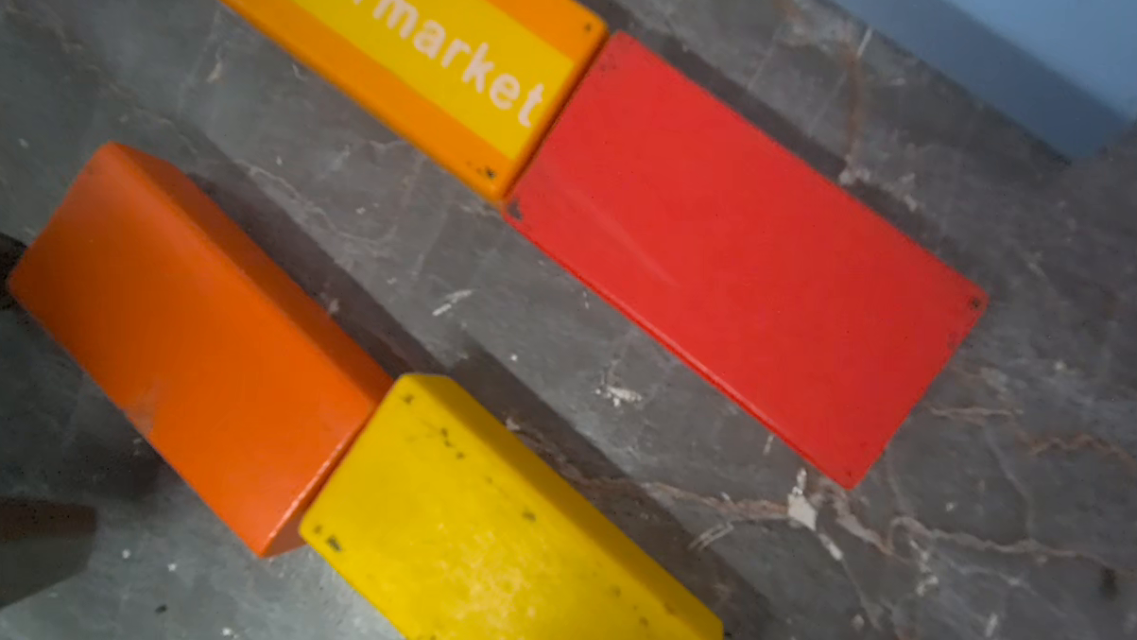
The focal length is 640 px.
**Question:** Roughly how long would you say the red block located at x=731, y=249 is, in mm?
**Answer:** 59 mm

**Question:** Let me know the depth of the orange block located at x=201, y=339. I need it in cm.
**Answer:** 9.6 cm

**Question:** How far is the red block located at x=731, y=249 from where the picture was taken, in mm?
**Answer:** 84 mm

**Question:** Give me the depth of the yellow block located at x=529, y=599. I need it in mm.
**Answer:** 90 mm

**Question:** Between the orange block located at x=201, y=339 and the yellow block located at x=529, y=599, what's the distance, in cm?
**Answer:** 6.2 cm

